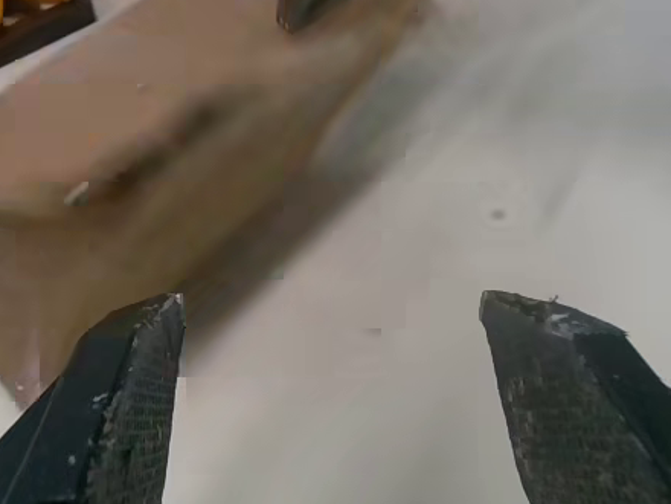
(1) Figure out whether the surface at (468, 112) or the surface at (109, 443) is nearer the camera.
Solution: The surface at (109, 443)
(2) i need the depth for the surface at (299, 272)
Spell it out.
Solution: Two hundred sixty-six millimetres
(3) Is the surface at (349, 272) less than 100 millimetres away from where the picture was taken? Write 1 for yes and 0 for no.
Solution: 0
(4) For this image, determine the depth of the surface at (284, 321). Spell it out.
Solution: Two hundred forty-five millimetres
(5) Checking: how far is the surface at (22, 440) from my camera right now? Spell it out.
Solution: Sixty-two millimetres
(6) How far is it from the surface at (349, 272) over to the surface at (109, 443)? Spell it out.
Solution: Two hundred six millimetres
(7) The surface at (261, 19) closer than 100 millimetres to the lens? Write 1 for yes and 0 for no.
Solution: 0
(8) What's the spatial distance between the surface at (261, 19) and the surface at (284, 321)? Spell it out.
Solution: One hundred twenty millimetres
